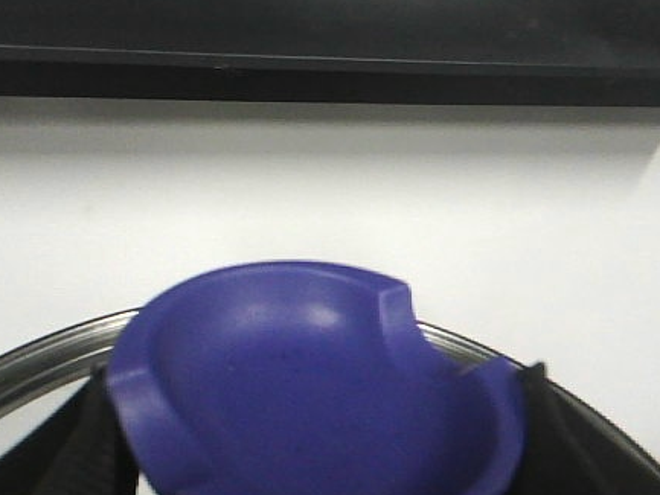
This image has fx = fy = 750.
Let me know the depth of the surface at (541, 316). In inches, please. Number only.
20.4

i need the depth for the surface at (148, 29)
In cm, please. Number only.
33.1

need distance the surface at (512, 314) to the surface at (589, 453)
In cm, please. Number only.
43.1

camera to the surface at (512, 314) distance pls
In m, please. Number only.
0.511

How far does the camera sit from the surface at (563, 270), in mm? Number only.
509

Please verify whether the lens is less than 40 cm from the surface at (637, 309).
No

